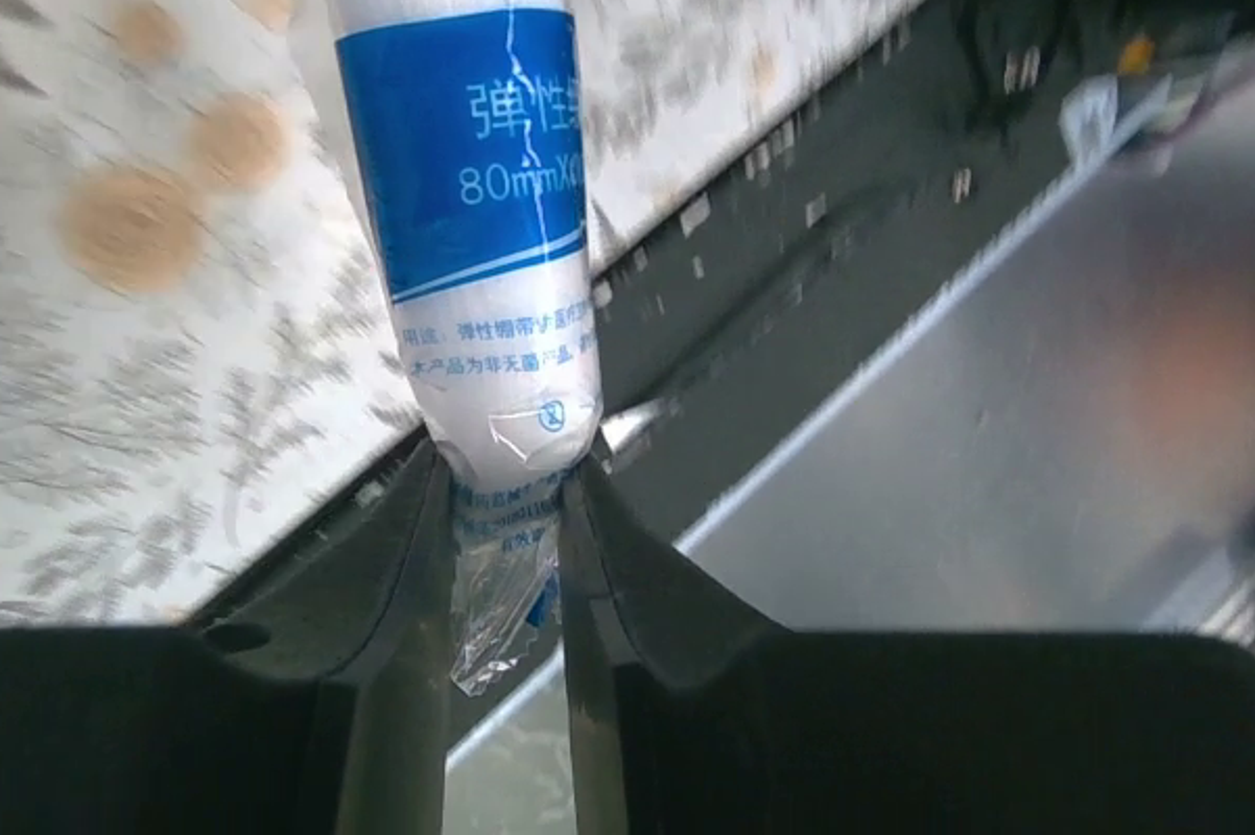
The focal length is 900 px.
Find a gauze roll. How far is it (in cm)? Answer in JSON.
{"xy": [450, 1], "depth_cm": 10.9}
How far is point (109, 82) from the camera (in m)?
0.26
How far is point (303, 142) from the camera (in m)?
0.29
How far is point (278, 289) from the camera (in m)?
0.30
